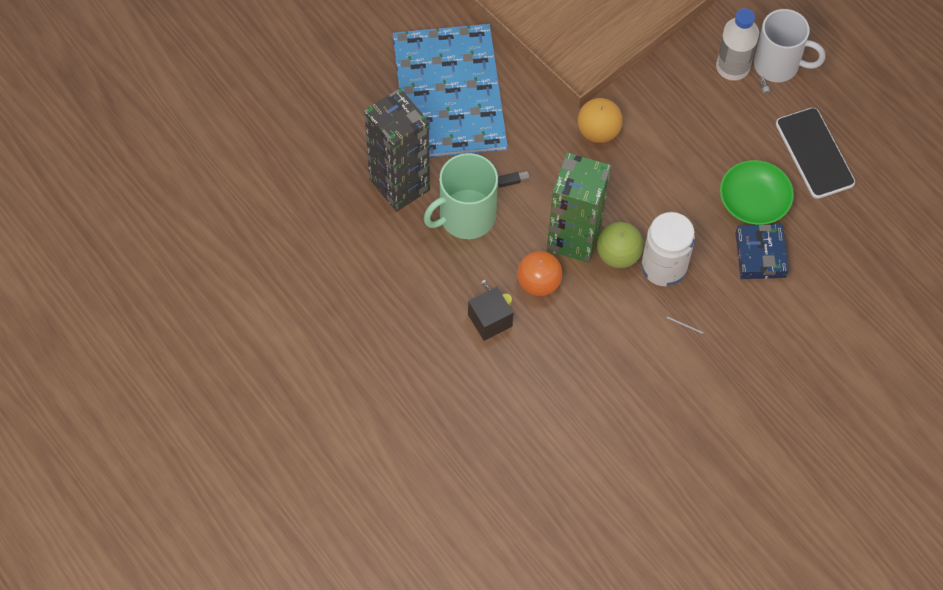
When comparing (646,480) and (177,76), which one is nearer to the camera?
(646,480)

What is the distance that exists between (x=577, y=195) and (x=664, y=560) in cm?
55.1

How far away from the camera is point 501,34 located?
3176 millimetres

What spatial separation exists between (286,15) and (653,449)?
0.969 m

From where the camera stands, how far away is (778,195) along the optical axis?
3046 mm

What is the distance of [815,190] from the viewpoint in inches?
120.05

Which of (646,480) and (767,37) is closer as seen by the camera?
(646,480)

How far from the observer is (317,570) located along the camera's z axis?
9.101 feet

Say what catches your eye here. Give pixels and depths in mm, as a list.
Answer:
- box (577,207): 2850 mm

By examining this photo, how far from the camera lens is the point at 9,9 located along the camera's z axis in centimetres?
319.2

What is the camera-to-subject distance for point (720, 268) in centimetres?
299.6

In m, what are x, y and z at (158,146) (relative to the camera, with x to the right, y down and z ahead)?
(-0.505, -0.240, 3.081)

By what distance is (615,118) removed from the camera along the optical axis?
304.5 centimetres

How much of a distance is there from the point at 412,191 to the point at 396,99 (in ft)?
0.627

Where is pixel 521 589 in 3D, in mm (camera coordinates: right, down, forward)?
(73, 427, 2765)

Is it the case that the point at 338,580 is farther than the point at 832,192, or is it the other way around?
the point at 832,192

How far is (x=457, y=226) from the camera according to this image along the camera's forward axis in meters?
2.980

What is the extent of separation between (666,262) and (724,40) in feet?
1.362
